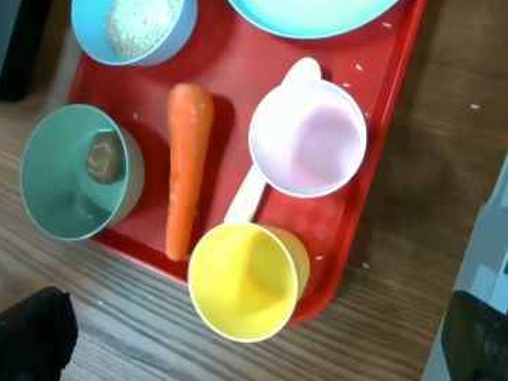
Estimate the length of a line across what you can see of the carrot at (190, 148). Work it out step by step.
True span ≈ 13.2 cm
Edge pixels: (189, 241), (191, 84)
Apparent span = √((191 − 189)² + (241 − 84)²) = 157 px
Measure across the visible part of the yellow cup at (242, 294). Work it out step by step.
True span ≈ 8.0 cm
Edge pixels: (233, 340), (258, 225)
Apparent span = √((258 − 233)² + (340 − 225)²) = 118 px
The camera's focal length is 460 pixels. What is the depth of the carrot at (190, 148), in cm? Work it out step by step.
Distance = focal length × true span ÷ apparent span = 460 × 13.2 ÷ 157 = 38.7 cm
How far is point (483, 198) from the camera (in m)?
0.33
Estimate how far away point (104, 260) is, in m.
0.44
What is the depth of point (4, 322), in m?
0.07
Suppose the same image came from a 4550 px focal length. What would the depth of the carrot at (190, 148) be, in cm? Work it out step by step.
Distance = focal length × true span ÷ apparent span = 4550 × 13.2 ÷ 157 = 382.5 cm
